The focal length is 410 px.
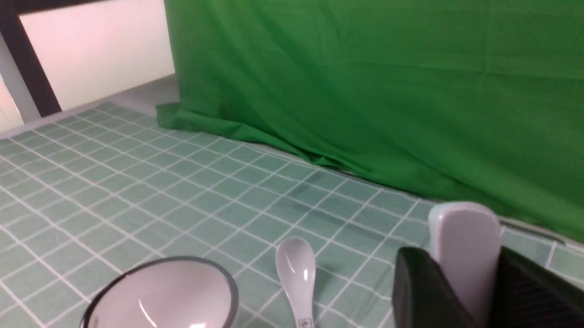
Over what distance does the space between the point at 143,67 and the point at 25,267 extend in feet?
4.51

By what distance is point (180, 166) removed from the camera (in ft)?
1.98

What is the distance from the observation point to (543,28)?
0.36m

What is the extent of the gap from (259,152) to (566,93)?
398 mm

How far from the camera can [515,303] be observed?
9.8 cm

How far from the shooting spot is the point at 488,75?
401 mm

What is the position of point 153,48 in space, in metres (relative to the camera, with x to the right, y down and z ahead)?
(-0.596, -0.497, 1.683)

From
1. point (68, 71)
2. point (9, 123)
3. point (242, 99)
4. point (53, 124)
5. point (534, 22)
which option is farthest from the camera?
point (68, 71)

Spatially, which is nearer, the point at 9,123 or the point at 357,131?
the point at 357,131

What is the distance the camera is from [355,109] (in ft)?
1.71

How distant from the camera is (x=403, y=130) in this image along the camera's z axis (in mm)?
491

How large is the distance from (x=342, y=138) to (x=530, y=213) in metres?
0.24

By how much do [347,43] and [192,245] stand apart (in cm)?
29.0

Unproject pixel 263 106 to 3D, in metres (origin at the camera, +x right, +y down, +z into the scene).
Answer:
(-0.057, -0.099, 0.628)

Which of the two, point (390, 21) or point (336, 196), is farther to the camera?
point (336, 196)

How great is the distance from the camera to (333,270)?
16.01 inches

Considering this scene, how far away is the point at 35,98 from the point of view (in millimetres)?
1354

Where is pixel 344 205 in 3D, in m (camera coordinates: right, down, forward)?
(0.053, 0.041, 0.500)

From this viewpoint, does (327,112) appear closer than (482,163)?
No

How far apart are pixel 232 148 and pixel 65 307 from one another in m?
0.33

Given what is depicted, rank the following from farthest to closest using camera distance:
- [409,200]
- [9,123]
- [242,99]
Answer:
[9,123] → [242,99] → [409,200]

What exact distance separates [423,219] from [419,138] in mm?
94

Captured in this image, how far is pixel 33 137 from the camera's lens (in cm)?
71.1
